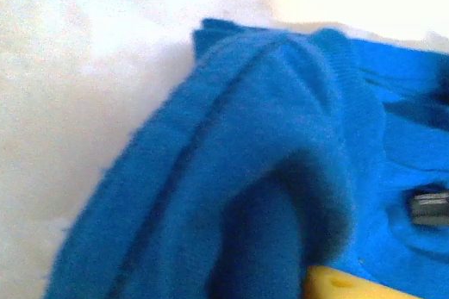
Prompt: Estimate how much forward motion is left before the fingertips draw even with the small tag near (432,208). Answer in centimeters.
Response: Around 3.4 cm forward.

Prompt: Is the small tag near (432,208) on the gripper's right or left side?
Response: I'd say right.

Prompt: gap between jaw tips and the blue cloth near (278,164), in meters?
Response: I'd put it at 0.040 m.

